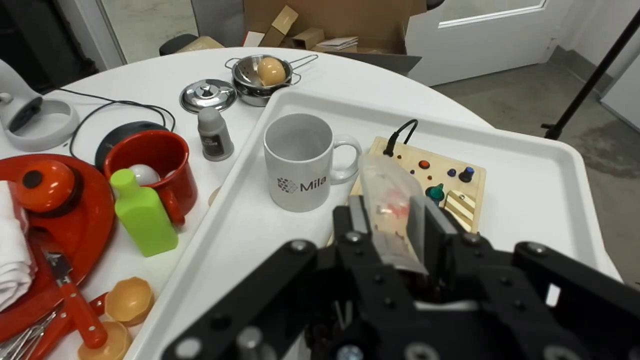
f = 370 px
Query: Where in the image can you see a white mug?
Result: (300,165)
